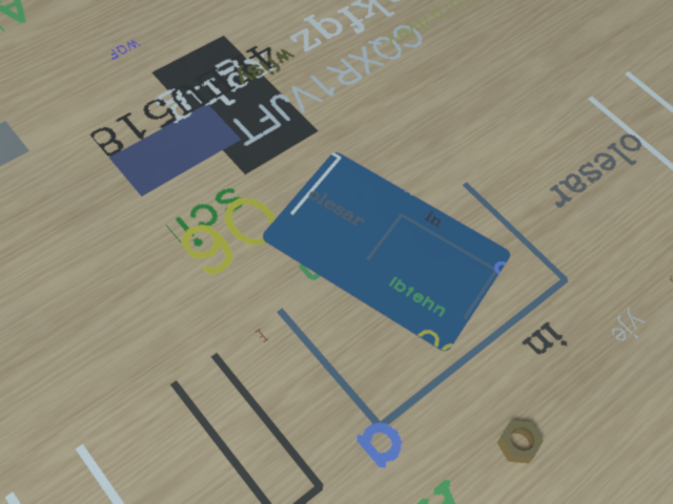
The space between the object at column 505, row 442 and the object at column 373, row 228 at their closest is 3.5 centimetres.
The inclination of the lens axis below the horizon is 59 degrees.
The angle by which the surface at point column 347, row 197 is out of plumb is 90 degrees.
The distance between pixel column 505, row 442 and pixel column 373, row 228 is 9.9 centimetres.
